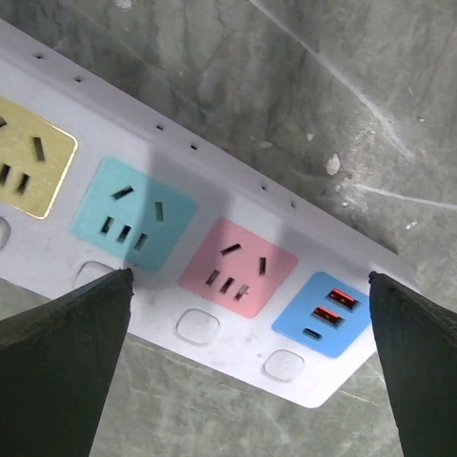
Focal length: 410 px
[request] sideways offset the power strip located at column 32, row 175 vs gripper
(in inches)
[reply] Left: 2.7 inches
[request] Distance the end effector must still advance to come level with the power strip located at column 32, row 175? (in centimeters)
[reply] 1.5 centimeters
